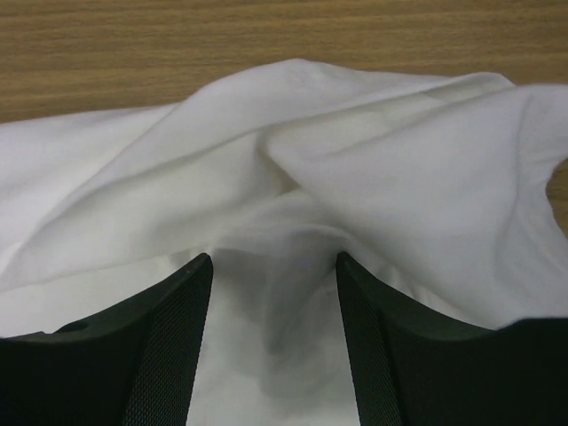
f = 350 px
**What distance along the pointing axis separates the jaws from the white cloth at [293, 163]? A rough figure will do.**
Approximately 1 inch.

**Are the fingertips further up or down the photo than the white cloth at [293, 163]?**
In the photo, the fingertips appear further down.

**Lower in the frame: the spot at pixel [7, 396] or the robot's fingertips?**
The spot at pixel [7, 396] is lower in the frame.

